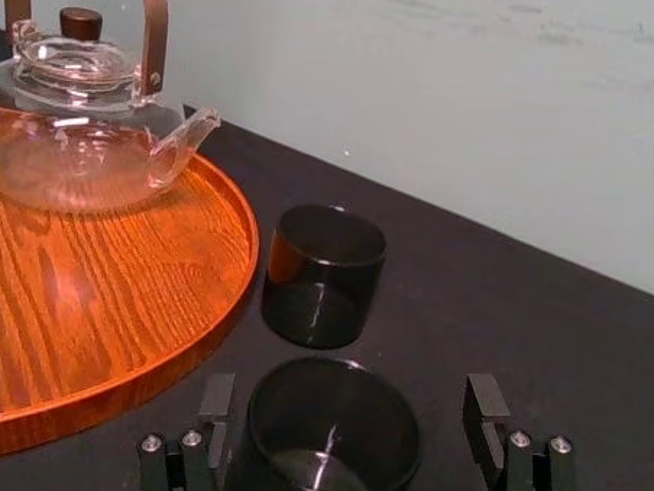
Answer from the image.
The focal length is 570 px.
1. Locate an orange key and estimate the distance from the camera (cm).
no orange key in this image
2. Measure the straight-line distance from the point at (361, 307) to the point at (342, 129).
26.6 cm
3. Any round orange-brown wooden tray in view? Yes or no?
yes
